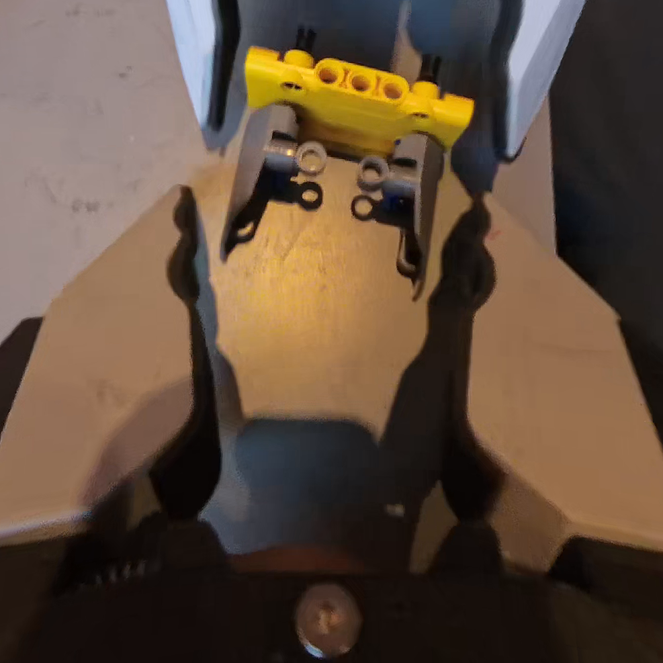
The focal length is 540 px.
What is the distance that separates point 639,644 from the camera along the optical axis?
0.176ft

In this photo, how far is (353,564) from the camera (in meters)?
0.149

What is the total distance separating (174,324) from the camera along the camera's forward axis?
0.089m

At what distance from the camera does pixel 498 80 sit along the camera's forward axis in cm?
11.5

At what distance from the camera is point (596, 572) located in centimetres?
6.2

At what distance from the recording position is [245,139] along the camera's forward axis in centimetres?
13.4

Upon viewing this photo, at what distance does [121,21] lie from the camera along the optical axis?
15.0cm

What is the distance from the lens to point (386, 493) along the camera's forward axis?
150 millimetres

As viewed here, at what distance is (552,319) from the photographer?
0.090m
